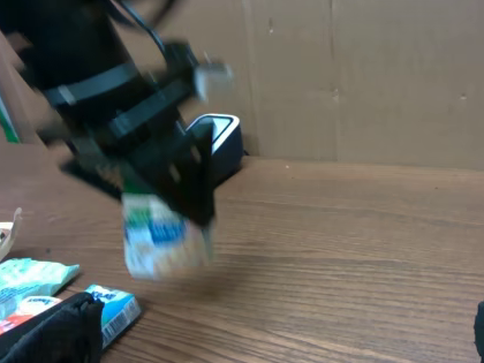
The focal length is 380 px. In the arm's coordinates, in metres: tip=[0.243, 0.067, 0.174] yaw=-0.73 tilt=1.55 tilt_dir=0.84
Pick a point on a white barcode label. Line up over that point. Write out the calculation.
White barcode label: pixel (128, 315)
Where the gripper would land: below the picture
Error right in the picture: about -0.165 m
Error up in the picture: about 0.176 m
Picture right, in the arm's axes = (cos(yaw), sin(yaw)) = (cos(-0.73), sin(-0.73)) = (0.745, -0.667)
Picture up, in the arm's axes = (-sin(yaw), cos(yaw)) = (0.667, 0.745)
Move = error right * picture right + error up * picture up = -0.165 * (0.745, -0.667) + 0.176 * (0.667, 0.745) = (-0.006, 0.241) m
New position = tip + move = (0.243, 0.067) + (-0.006, 0.241) = (0.237, 0.308) m
Length of the move = sqrt((-0.006)^2 + 0.241^2) = 0.241 m
Already lined up (within 0.02 m)? 0.241 >= 0.02, so no
